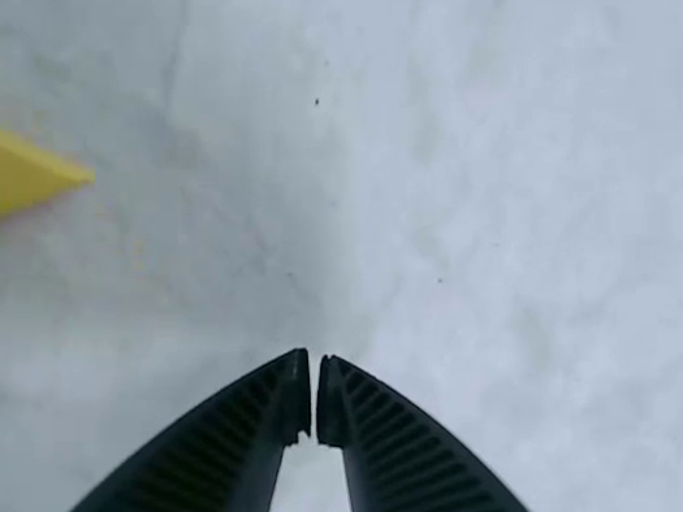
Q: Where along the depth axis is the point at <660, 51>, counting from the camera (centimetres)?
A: Depth: 12.2 centimetres.
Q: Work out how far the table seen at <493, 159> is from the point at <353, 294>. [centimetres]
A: Around 4.2 centimetres, point to point.
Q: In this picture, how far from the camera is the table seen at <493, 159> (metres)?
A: The camera is 0.125 metres from the table seen at <493, 159>.
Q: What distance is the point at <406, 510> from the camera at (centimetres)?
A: Roughly 8.4 centimetres.
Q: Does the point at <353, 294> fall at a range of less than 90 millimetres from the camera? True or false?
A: false
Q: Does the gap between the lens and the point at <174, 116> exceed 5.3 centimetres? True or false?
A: true
